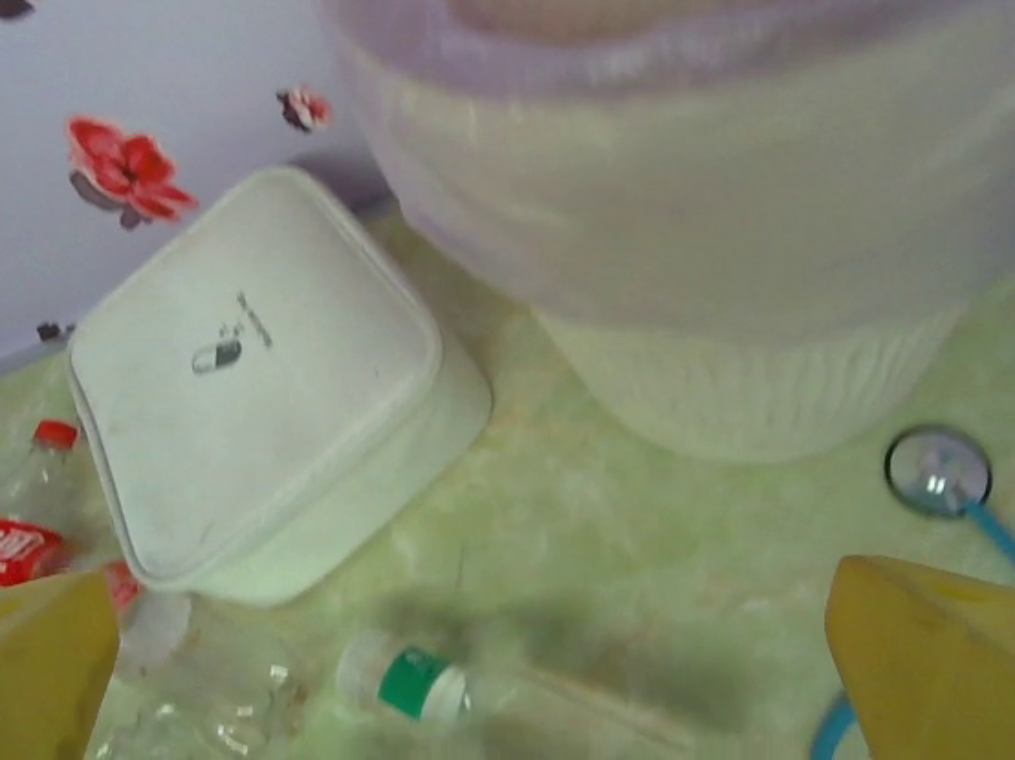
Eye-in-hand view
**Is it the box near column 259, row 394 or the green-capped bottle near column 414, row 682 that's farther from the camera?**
The box.

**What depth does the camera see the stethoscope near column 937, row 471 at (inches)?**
About 14.1 inches.

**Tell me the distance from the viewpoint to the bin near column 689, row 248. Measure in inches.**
The bin near column 689, row 248 sits about 6.7 inches away.

